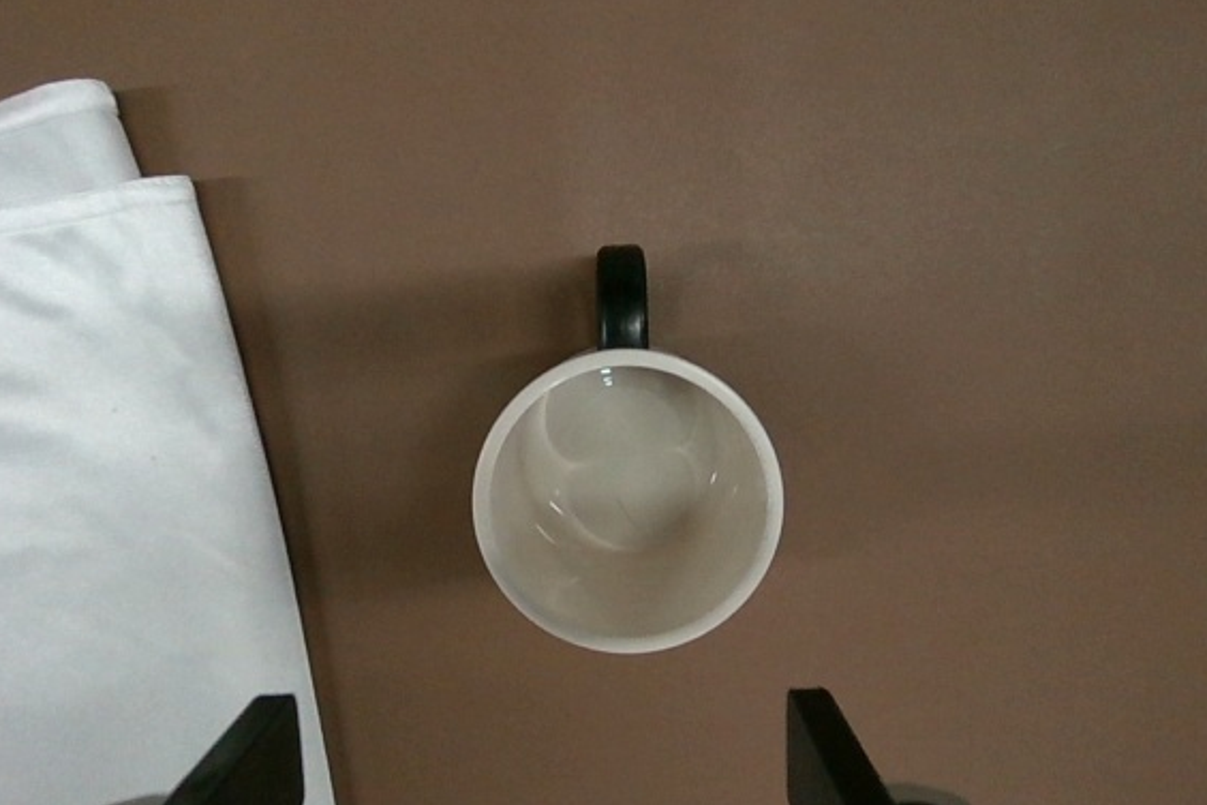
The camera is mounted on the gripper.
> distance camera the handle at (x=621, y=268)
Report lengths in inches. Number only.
10.6
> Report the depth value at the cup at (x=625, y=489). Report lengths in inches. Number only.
13.4
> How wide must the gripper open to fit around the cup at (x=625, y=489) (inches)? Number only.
3.6
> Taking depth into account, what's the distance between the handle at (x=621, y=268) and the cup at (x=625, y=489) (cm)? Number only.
10.6
